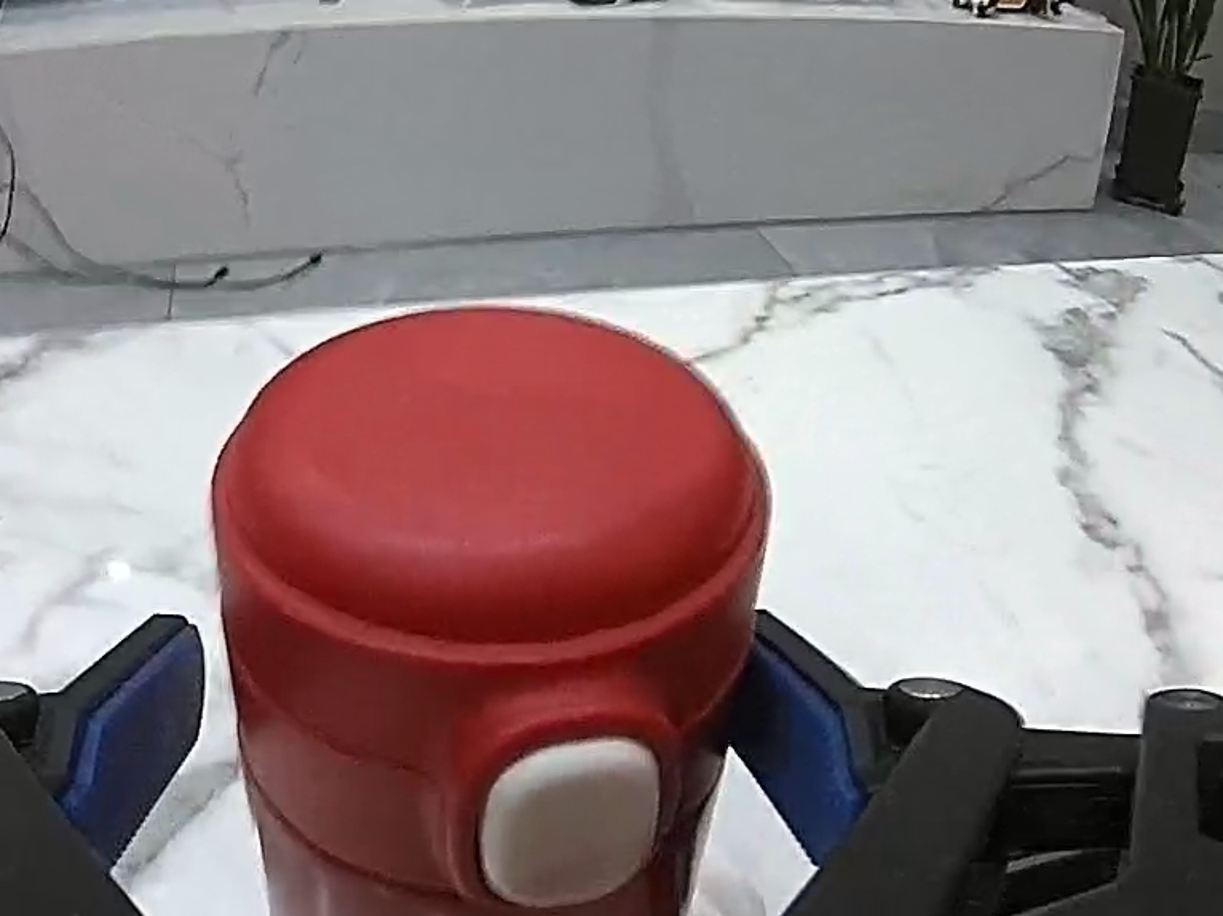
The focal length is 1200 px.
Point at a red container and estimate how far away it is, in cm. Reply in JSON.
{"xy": [490, 535], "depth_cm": 10.5}
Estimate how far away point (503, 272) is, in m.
1.57
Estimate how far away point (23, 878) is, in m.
0.07
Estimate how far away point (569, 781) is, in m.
0.10
